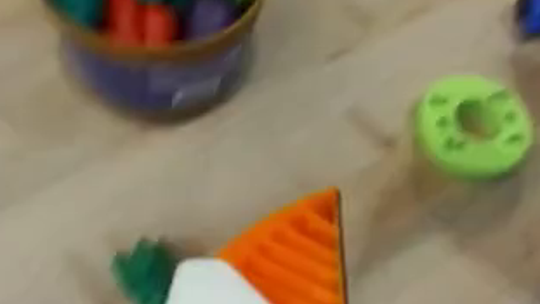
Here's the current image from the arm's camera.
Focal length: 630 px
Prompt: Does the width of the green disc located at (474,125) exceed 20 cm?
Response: no

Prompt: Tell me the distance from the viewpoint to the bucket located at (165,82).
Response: 38.4 cm, roughly.

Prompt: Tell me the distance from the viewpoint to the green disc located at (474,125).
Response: The depth is 49.3 cm.

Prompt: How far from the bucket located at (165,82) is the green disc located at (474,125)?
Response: 23.7 cm or so.

